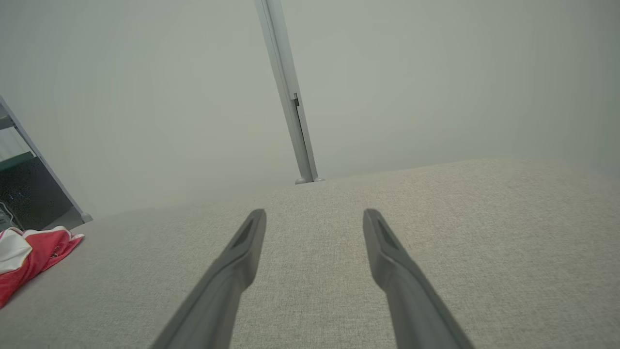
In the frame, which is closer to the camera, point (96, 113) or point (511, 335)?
point (511, 335)

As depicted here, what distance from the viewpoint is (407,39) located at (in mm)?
546

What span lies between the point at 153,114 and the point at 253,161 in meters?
0.345

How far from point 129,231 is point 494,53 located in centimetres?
85.3

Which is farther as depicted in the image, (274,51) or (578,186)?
(274,51)

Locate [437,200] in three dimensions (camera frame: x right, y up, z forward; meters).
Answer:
(0.166, -0.009, 0.310)

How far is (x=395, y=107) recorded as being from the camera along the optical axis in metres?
0.624

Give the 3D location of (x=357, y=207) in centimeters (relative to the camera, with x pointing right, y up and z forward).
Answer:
(6.5, -1.9, 33.0)

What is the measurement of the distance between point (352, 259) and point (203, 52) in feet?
2.251

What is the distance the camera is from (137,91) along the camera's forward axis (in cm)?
71.8

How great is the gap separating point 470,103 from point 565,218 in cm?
44.9

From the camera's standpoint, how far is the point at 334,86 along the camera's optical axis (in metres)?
0.623

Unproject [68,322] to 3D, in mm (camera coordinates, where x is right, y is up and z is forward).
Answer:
(-269, -143, 251)

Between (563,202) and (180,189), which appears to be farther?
(180,189)

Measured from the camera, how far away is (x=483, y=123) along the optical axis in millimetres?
607

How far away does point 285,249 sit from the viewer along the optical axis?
0.915 feet

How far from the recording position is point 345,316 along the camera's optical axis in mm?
194

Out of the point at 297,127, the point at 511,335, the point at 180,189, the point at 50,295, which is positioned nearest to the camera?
the point at 511,335

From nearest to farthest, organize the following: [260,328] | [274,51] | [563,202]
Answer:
1. [260,328]
2. [563,202]
3. [274,51]

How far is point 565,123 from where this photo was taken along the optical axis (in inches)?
22.44

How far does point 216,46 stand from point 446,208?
67.6 cm

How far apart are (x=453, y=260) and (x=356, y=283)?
94mm

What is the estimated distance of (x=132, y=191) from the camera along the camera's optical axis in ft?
3.000
